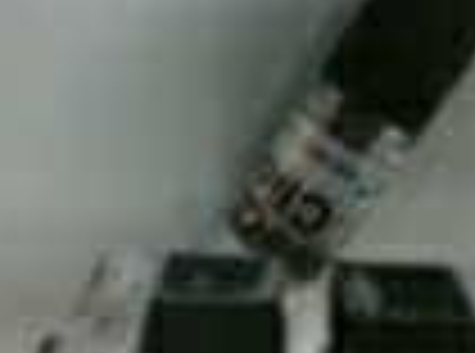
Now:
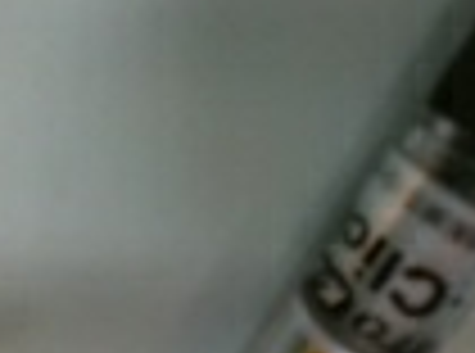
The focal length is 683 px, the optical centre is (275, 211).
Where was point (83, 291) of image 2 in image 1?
[58, 224]
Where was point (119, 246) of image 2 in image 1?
[88, 187]
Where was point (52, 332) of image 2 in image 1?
[32, 257]
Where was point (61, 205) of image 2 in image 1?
[41, 153]
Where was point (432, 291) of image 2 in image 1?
[319, 212]
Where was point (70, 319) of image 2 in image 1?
[47, 246]
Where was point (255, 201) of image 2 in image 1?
[195, 152]
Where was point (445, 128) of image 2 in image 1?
[333, 95]
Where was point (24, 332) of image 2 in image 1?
[10, 257]
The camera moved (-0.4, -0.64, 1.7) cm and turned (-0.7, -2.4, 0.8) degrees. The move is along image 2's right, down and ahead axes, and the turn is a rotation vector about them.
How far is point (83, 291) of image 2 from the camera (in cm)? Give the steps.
Same point in image 1: (58, 224)
Lens distortion: small
With the camera's turn undone = (58, 224) rotated by (0.7, 2.4, -0.8) degrees = (89, 218)
Disparity in y = 218 - 291 = -73 px
Pixels from centre = 218 - 211 = 7 px
Depth = (focal length * move down - pixels from centre * move ahead) / disparity = (683 * (-0.64) - 7 * 1.7) / (-73) = (-437.12 - 11.9) / (-73) = -449.02 / (-73) = 6.2 cm
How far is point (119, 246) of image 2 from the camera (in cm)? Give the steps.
Same point in image 1: (88, 187)
Lens distortion: small
With the camera's turn undone = (88, 187) rotated by (0.7, 2.4, -0.8) degrees = (118, 181)
Disparity in y = 181 - 246 = -65 px
Pixels from centre = 181 - 211 = -30 px
Depth = (focal length * move down - pixels from centre * move ahead) / disparity = (683 * (-0.64) - (-30) * 1.7) / (-65) = (-437.12 - (-51)) / (-65) = -386.12 / (-65) = 5.9 cm
